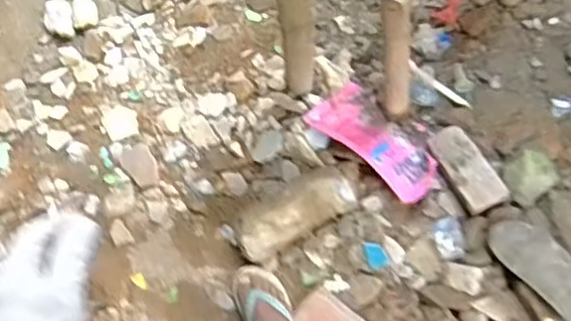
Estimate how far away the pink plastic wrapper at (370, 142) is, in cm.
159.9
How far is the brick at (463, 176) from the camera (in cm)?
156.6
